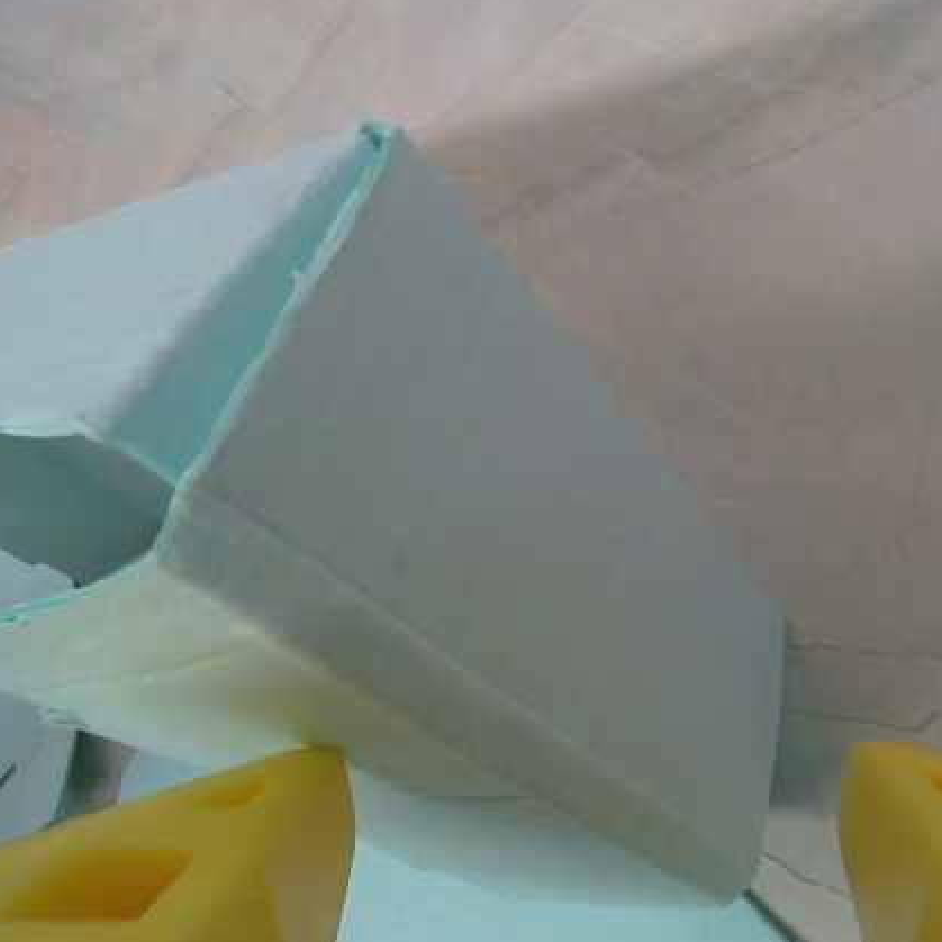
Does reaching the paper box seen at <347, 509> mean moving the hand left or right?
left
